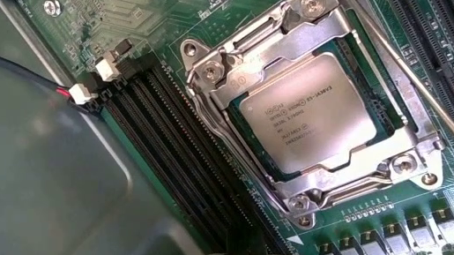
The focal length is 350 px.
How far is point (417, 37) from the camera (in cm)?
11.6
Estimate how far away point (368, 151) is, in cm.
13.4
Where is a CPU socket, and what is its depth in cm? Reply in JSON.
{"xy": [307, 93], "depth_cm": 13.2}
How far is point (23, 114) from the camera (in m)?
0.148
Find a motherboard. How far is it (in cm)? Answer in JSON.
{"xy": [246, 56], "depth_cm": 13.5}
